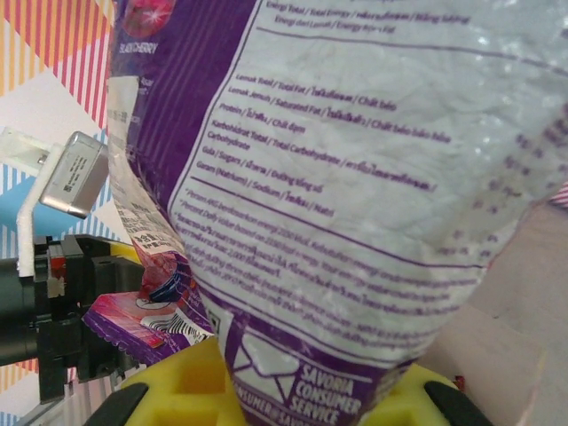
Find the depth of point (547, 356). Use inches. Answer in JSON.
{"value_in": 15.7}
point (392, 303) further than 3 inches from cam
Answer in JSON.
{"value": false}
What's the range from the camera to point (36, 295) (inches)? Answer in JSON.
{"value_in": 6.4}
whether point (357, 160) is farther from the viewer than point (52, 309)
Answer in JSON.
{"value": false}
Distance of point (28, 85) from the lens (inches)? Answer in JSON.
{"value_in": 15.4}
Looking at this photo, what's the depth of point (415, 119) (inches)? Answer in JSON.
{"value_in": 1.8}
